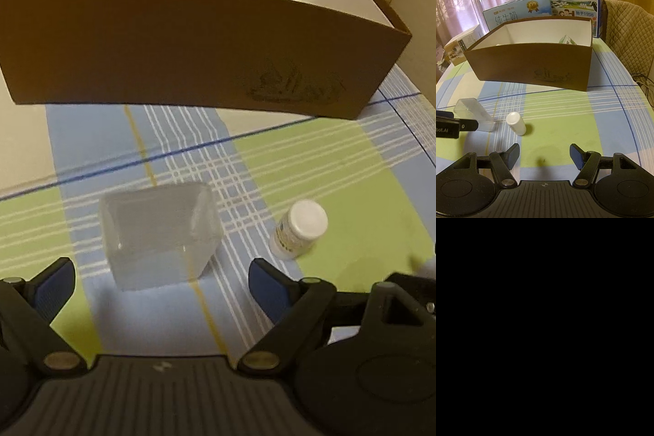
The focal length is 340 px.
Question: Report the point-to-point distance between the small white pill bottle located at column 300, row 228 and the surface at column 135, row 236. (in inches) Format: JSON
Answer: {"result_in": 4.2}

Question: Report the point-to-point distance between the surface at column 34, row 328 and the brown cardboard box located at column 195, row 45. (in inches) Format: JSON
Answer: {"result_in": 8.8}

Question: Report the point-to-point distance between the surface at column 333, row 228 and the surface at column 245, row 26. (in inches) Format: JSON
Answer: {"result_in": 6.8}

Question: Report the point-to-point distance between the surface at column 104, row 215 and the surface at column 304, row 130. (in inches) Format: JSON
Answer: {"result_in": 8.9}

